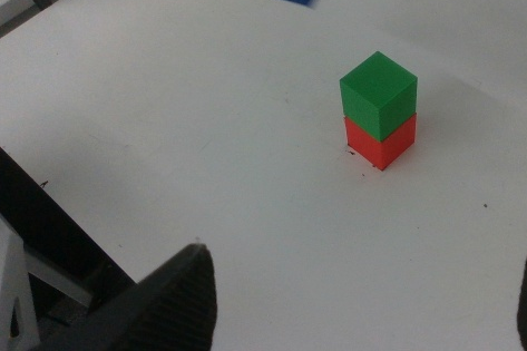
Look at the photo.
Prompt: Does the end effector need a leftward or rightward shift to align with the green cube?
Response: For the green cube, it's right.

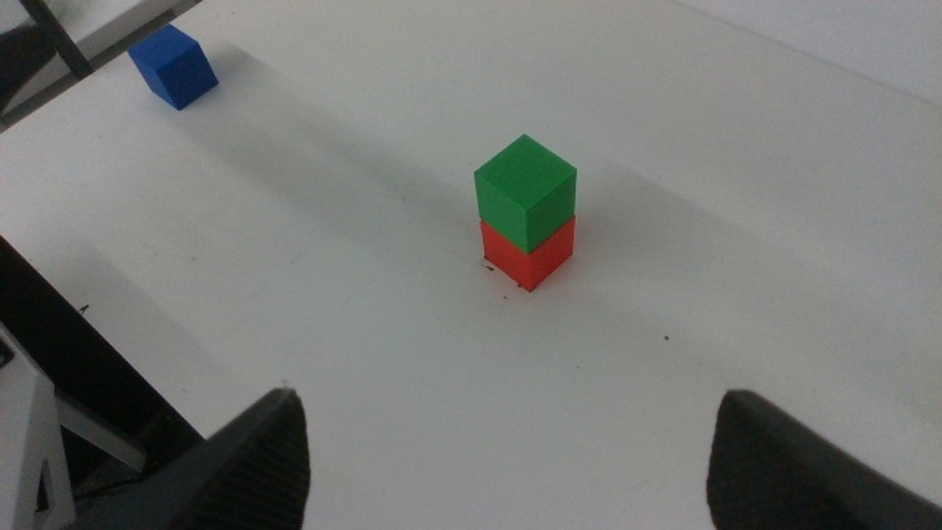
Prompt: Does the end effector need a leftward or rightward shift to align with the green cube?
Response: For the green cube, it's right.

